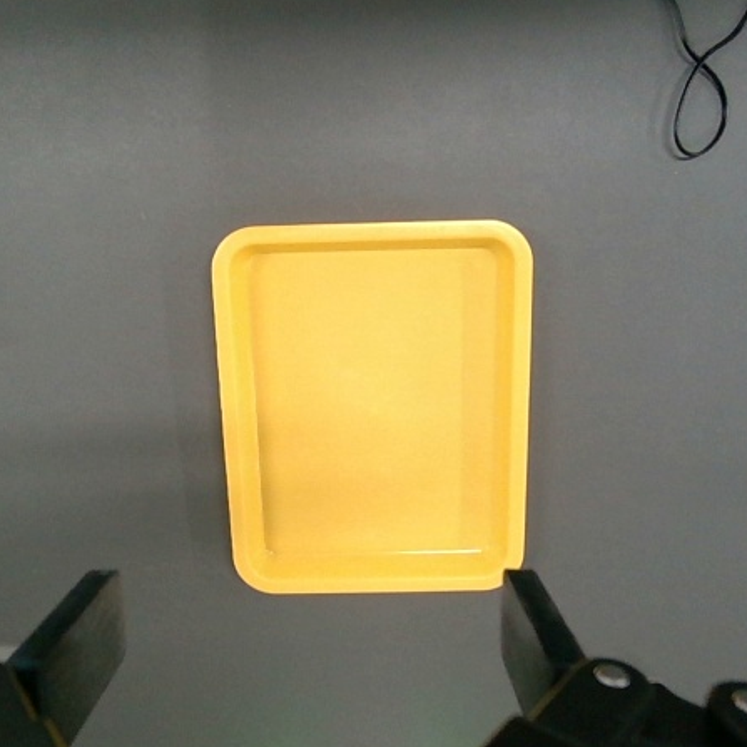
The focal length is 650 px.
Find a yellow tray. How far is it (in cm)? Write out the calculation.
Location: (373, 341)
Edges: (370, 225), (380, 590)
Span in pixels = sqrt((380 - 370)^2 + (590 - 225)^2) = 365 px
True span: about 33.1 cm
Depth = focal length * true span / span in pixels = 650 * 33.1 / 365 = 58.9 cm
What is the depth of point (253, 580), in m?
0.60
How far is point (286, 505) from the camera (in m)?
0.61
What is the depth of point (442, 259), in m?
0.55
